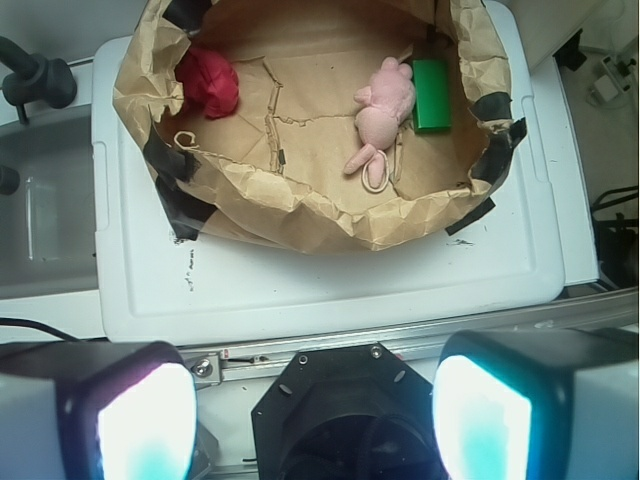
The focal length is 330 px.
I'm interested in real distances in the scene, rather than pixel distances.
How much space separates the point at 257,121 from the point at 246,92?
0.098 ft

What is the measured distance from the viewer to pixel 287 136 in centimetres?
29.4

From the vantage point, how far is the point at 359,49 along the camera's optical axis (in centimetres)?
30.0

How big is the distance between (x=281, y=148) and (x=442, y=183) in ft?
0.473

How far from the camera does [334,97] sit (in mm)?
297

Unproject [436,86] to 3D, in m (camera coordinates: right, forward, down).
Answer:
(0.116, 0.282, -0.139)

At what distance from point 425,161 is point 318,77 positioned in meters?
0.124

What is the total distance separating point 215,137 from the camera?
11.57 inches

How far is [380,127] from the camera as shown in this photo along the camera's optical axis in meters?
0.277

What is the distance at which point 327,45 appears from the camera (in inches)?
11.74

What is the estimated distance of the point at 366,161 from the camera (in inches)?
11.29

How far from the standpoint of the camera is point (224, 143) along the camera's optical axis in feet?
0.962

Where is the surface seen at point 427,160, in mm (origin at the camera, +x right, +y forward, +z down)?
(109, 288, -74)

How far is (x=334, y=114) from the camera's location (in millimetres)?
295

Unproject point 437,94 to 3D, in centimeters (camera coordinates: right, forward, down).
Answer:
(11.7, 28.2, -13.2)
